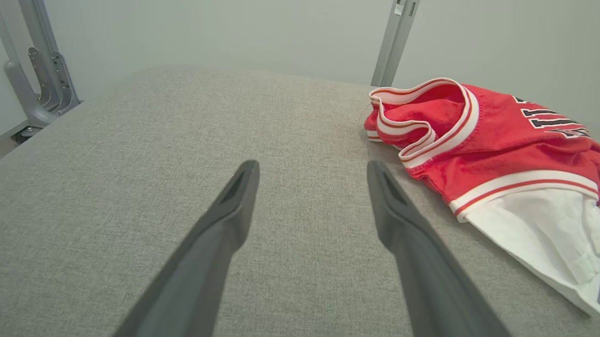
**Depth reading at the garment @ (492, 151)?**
26.2 centimeters

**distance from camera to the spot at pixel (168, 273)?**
6.6 centimeters

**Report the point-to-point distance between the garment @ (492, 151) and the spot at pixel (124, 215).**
34.3 centimeters

